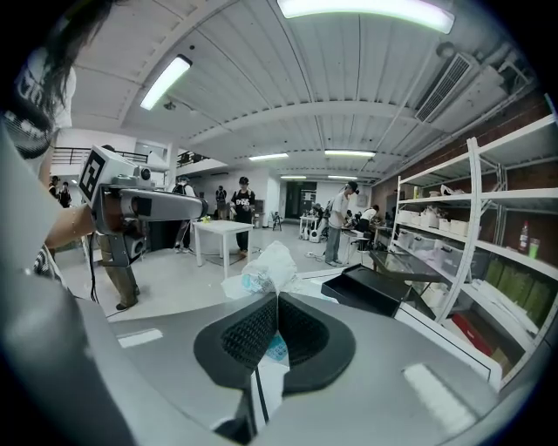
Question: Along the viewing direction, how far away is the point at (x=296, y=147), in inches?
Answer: Somewhere near 142.6in.

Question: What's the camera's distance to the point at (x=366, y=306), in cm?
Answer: It's 35.5cm away.

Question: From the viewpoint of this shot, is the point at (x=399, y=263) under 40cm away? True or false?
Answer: false

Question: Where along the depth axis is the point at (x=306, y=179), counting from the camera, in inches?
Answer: 208.2in.

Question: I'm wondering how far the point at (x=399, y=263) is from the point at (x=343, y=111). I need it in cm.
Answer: roughly 230.5cm

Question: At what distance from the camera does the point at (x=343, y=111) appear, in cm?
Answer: The depth is 159.5cm.

